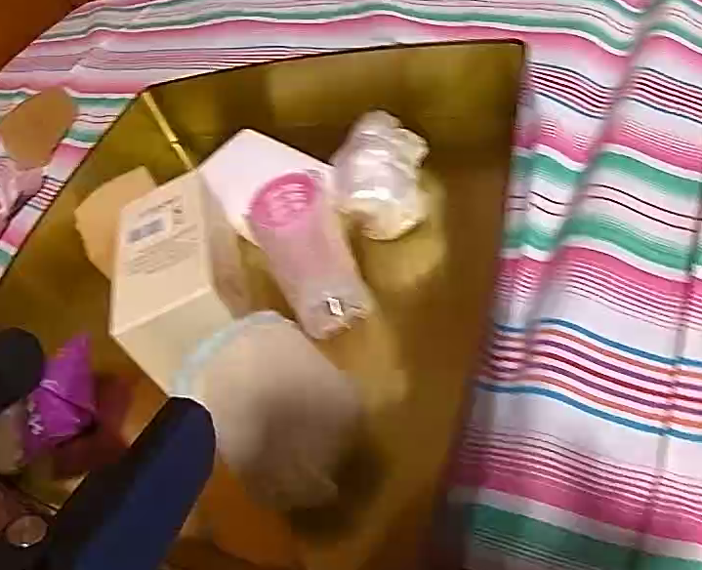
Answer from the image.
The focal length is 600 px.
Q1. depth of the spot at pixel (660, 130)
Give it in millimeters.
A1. about 285 mm

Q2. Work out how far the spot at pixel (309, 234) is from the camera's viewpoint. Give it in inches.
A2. about 9.9 in

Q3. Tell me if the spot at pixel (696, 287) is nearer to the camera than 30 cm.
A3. yes

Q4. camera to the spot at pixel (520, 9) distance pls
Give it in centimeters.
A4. about 42.0 cm

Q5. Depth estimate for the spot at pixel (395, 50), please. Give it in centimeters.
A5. about 32.3 cm

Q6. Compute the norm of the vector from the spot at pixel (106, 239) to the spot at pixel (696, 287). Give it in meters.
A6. about 0.315 m

